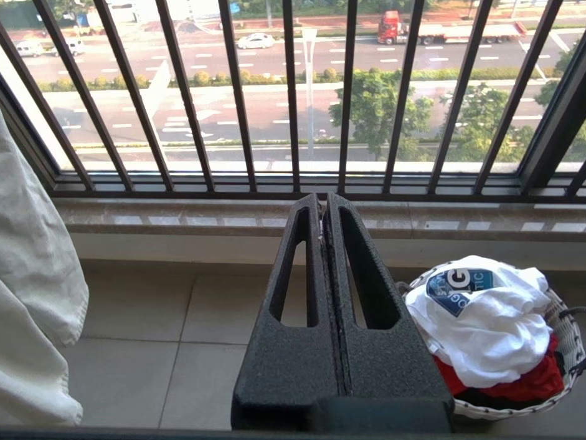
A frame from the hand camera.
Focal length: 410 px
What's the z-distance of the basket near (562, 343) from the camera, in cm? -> 91 centimeters
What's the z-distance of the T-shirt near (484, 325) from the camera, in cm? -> 83 centimeters
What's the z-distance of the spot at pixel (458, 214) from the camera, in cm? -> 121 centimeters
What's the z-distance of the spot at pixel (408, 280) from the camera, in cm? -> 139 centimeters
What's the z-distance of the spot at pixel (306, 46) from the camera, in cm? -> 90 centimeters
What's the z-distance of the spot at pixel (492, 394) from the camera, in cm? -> 84 centimeters
